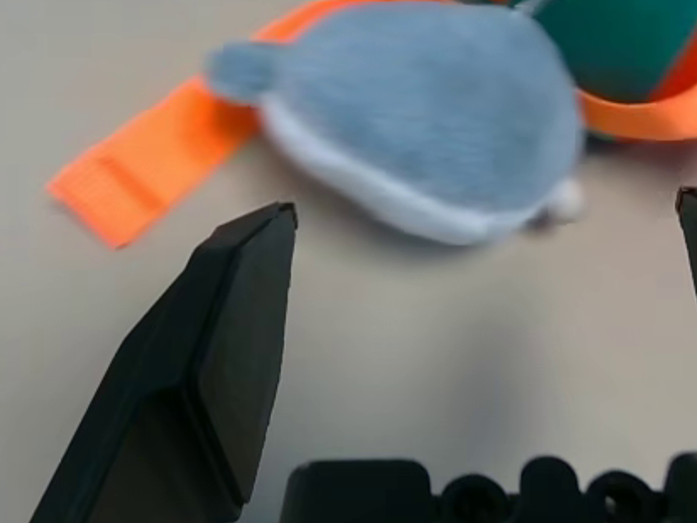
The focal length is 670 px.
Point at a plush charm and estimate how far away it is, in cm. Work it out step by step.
Pixel: (433, 110)
Opposite edges: (395, 2), (395, 225)
Apparent span = 225 - 2 = 223 px
Real span ≈ 5.3 cm
Depth = focal length × real span / apparent span = 670 × 5.3 / 223 = 15.9 cm
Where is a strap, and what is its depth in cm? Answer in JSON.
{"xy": [126, 181], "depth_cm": 19.0}
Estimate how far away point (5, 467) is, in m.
0.150
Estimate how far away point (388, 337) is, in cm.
18.6
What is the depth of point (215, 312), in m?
0.088
